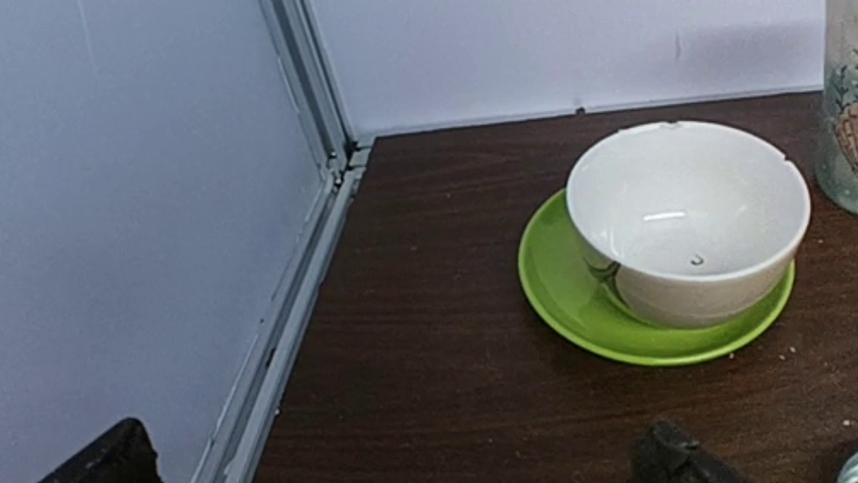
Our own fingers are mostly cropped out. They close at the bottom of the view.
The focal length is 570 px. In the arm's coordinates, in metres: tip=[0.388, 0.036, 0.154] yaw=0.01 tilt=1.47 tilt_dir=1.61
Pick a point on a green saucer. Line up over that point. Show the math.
Green saucer: at (565, 296)
Spot straight below the gripper: below the picture
Offset right in the picture ≈ 0.061 m
Offset up in the picture ≈ 0.153 m
Picture right, in the arm's axes = (cos(yaw), sin(yaw)) = (cos(0.01), sin(0.01)) = (1.000, 0.010)
Picture up, in the arm's axes = (-sin(yaw), cos(yaw)) = (-0.010, 1.000)
Move = offset right × picture right + offset up × picture up = 0.061 × (1.000, 0.010) + 0.153 × (-0.010, 1.000) = (0.059, 0.154) m
New position = tip + move = (0.388, 0.036) + (0.059, 0.154) = (0.447, 0.190) m
Length of the move = √(0.059² + 0.154²) = 0.165 m
Lined up before the move (within 0.02 m)? 0.165 ≥ 0.02, so no
